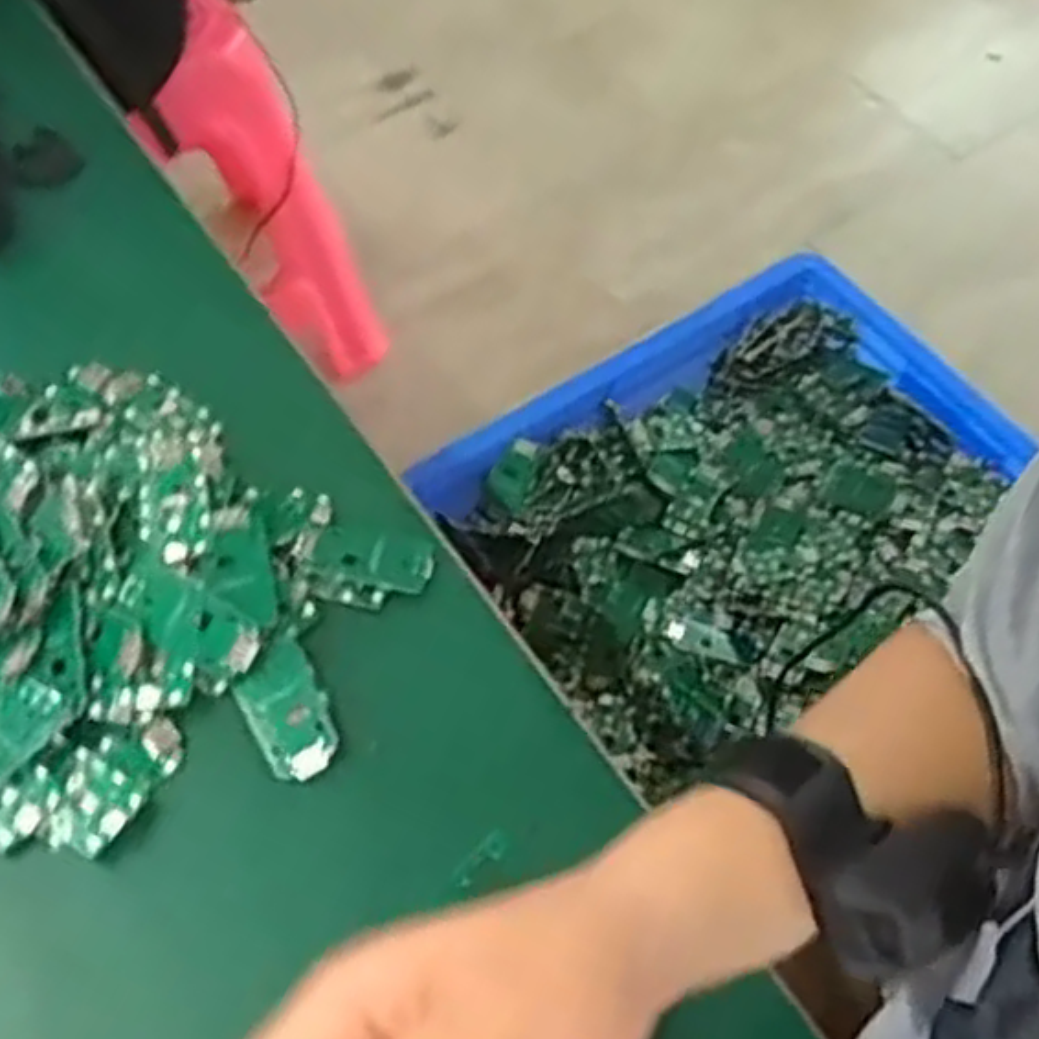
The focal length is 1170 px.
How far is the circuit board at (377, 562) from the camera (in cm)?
54.6
